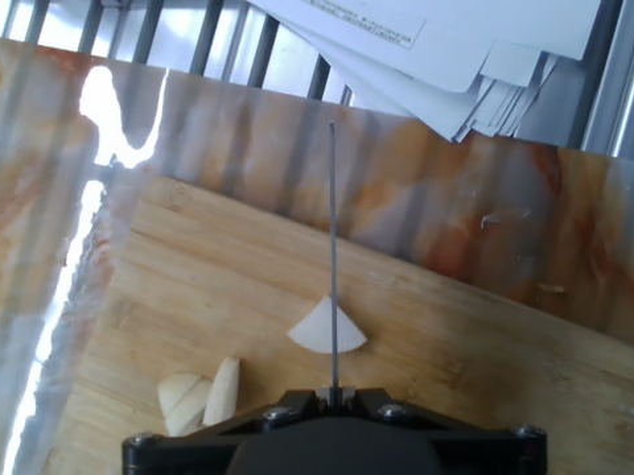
Operator: Measure how far point <87, 393> and point <16, 58> are from each other. I need it in mm.
Robot: roughly 227 mm
Operator: Could you work out the distance between point <447, 53> and point <272, 228>? I need it in mm.
Robot: roughly 147 mm
Operator: Please tell me the depth of point <147, 329> as seen from the camera. I need it in mm.
Robot: roughly 369 mm
Operator: Give me the range from the camera to point <87, 393>. I need it in mm.
Robot: roughly 374 mm
